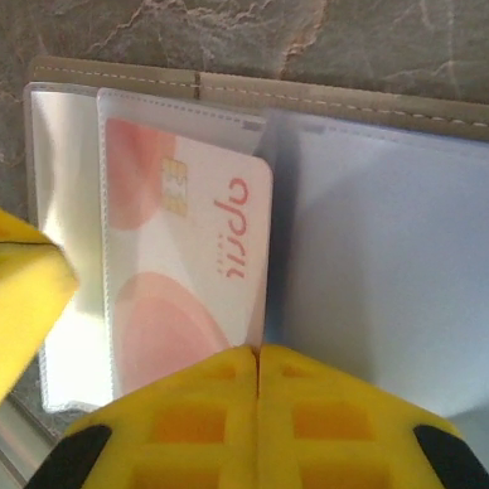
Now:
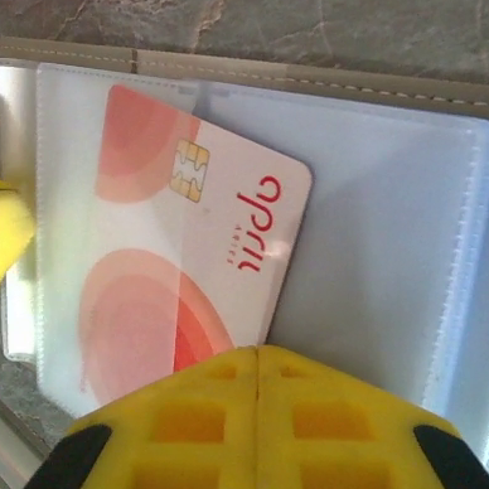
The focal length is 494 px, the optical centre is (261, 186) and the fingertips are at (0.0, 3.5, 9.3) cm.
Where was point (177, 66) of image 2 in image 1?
[250, 92]
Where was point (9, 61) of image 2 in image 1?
[47, 85]
